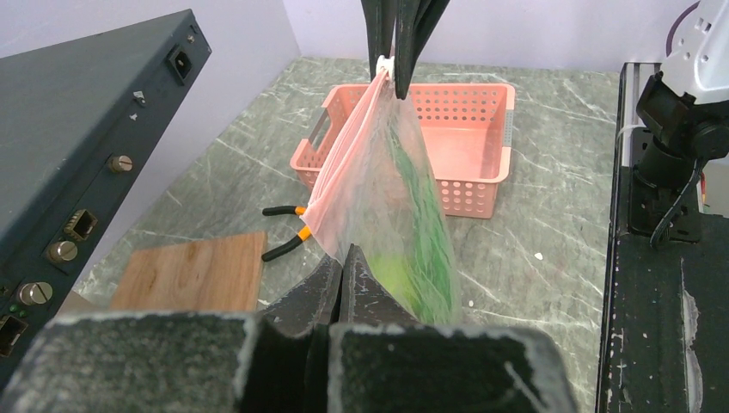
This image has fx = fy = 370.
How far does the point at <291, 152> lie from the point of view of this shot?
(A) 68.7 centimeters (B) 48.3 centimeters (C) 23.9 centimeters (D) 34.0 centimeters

A

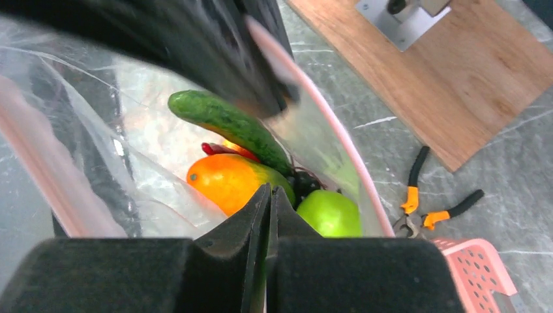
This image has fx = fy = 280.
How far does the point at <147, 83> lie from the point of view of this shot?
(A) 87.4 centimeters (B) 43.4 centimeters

B

